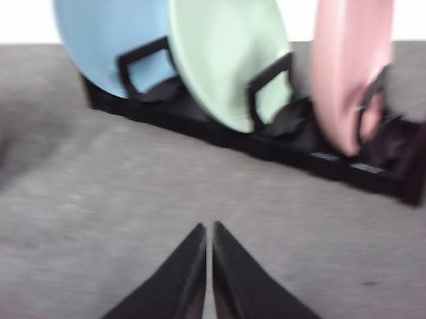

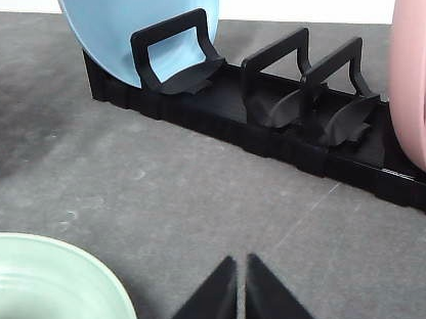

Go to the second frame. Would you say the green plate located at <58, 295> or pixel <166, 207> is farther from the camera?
pixel <166, 207>
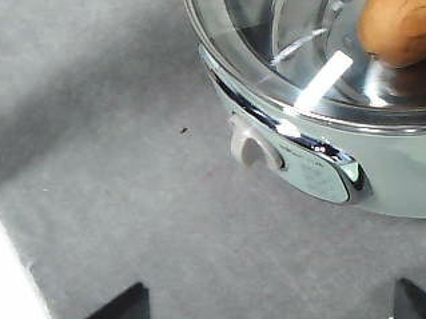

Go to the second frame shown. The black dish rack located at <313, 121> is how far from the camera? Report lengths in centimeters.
35.7cm
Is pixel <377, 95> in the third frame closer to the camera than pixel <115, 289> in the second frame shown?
no
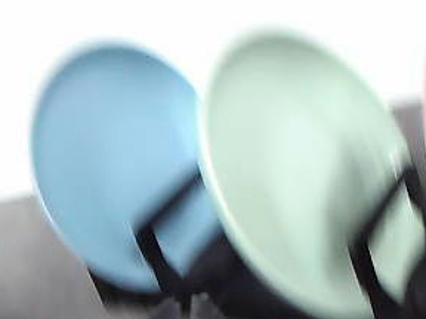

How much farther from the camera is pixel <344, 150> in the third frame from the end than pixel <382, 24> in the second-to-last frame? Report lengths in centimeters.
5.3cm
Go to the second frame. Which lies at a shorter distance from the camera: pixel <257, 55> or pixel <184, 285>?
pixel <184, 285>
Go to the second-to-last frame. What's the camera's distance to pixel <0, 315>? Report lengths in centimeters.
44.2cm
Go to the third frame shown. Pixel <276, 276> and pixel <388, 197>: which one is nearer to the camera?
pixel <388, 197>
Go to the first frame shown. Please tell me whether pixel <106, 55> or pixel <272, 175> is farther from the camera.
pixel <106, 55>
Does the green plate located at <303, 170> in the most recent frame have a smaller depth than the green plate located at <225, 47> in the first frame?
no
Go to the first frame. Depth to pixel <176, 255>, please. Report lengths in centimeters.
10.0cm
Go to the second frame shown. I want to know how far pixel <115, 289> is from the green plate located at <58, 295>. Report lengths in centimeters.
4.1cm
